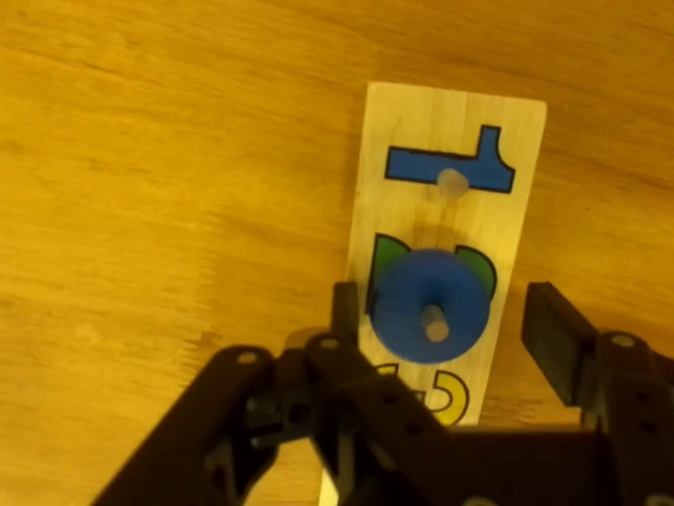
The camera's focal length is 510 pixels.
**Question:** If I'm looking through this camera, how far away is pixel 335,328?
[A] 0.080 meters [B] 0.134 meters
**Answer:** B

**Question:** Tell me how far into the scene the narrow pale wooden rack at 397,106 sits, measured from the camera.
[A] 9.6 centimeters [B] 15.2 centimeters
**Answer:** B

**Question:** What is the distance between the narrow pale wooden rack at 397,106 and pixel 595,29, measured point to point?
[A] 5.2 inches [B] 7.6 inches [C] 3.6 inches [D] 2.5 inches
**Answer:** D

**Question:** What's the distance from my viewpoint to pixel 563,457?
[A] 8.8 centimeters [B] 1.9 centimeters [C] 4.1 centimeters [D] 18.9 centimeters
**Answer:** A

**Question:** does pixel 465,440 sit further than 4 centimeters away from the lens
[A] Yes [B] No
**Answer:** A

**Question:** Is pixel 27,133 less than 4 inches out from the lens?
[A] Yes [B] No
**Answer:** B

